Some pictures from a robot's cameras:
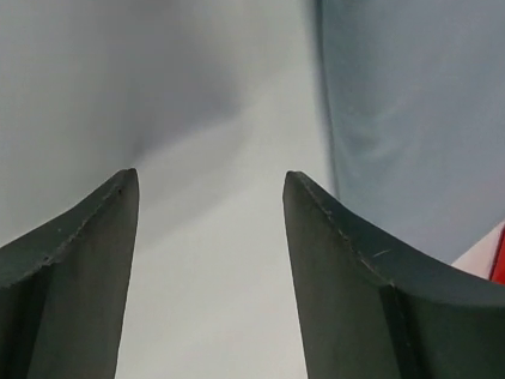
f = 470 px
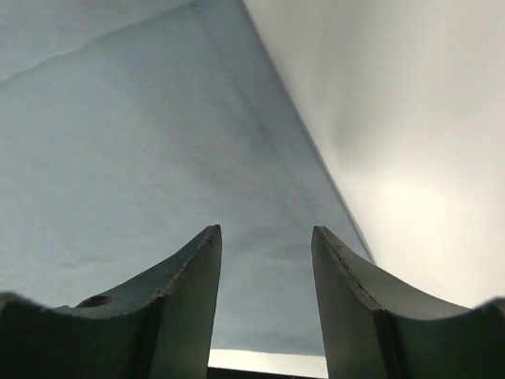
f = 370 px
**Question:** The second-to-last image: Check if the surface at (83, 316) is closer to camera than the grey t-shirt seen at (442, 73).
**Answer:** Yes

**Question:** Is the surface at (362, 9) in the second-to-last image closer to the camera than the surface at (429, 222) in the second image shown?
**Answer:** Yes

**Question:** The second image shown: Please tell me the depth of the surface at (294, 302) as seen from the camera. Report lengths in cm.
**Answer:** Approx. 29.5 cm

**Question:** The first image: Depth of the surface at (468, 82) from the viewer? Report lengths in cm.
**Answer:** Approx. 21.5 cm

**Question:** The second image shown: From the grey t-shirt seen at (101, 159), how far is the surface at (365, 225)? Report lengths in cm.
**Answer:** Approx. 18.2 cm

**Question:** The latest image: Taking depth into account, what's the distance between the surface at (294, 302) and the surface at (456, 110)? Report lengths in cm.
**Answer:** Approx. 19.6 cm

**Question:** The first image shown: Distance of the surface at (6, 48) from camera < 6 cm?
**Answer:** No

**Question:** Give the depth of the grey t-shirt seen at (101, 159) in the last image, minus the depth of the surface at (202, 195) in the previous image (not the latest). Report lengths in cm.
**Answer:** 7.0 cm

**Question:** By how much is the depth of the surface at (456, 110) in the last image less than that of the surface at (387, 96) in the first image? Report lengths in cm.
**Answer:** 2.5 cm

